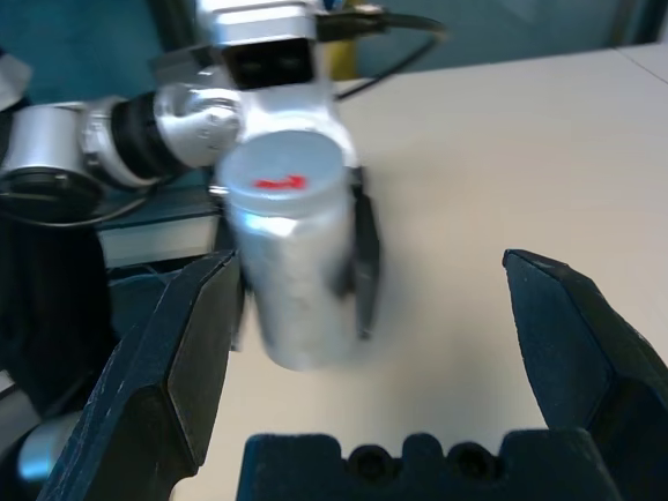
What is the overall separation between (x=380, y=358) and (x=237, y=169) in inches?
8.07

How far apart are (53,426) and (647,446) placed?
496mm

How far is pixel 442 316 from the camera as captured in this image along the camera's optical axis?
0.356 meters

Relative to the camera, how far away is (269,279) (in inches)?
7.48

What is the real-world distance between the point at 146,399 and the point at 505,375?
28.6 cm

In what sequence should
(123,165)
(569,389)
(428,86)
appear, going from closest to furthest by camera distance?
(569,389) → (123,165) → (428,86)

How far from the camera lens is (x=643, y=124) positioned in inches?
21.42

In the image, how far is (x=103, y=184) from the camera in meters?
0.321

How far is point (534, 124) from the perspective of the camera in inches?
22.49

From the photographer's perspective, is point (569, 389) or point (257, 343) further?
point (257, 343)

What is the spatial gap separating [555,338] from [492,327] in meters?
0.260

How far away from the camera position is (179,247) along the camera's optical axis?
1.368 metres

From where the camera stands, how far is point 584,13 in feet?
4.250

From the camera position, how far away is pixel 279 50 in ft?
0.657

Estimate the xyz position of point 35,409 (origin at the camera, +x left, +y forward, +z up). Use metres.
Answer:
(0.681, 1.034, -0.362)

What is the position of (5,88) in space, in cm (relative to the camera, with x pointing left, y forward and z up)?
(48.9, 66.3, 24.2)

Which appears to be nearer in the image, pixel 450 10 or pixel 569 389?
pixel 569 389

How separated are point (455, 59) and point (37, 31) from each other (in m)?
1.177

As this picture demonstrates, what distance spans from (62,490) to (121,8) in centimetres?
142.6

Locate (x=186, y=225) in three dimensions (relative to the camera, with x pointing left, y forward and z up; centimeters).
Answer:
(46.4, 142.5, 7.8)

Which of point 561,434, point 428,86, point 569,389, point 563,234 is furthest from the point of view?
point 428,86

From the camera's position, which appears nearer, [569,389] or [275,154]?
[569,389]

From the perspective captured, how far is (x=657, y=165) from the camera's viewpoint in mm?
474
